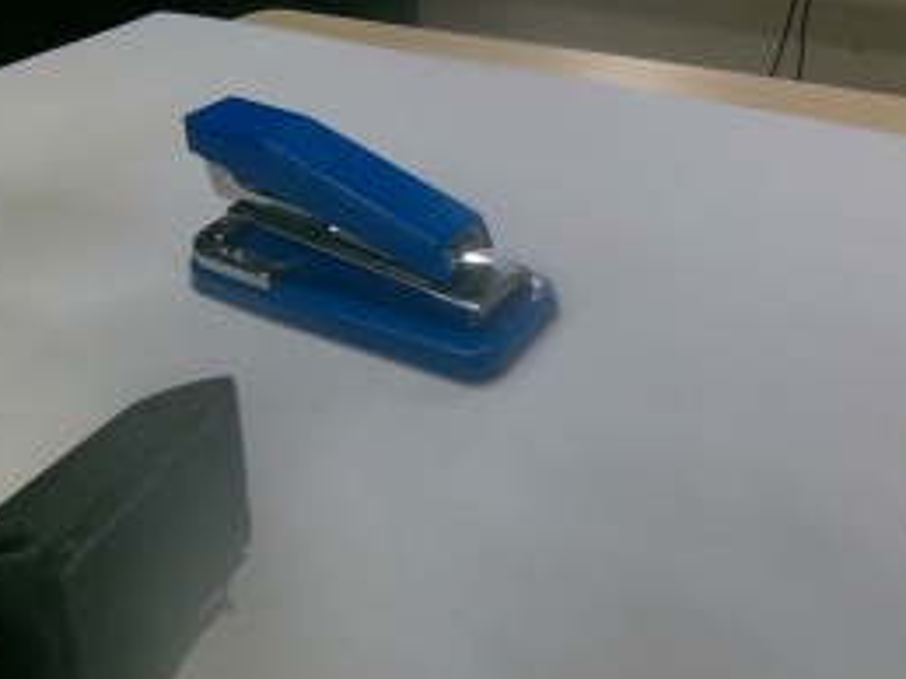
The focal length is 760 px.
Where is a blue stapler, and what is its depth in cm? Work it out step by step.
Position in the image: (337, 250)
Edge pixels: (330, 337), (388, 161)
Apparent span = √((388 − 330)² + (337 − 161)²) = 185 px
Physical span ≈ 5.9 cm
Depth = focal length × physical span / apparent span = 760 × 5.9 / 185 = 24.2 cm
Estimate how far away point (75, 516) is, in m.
0.06
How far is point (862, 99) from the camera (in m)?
0.42
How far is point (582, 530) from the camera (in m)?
0.18
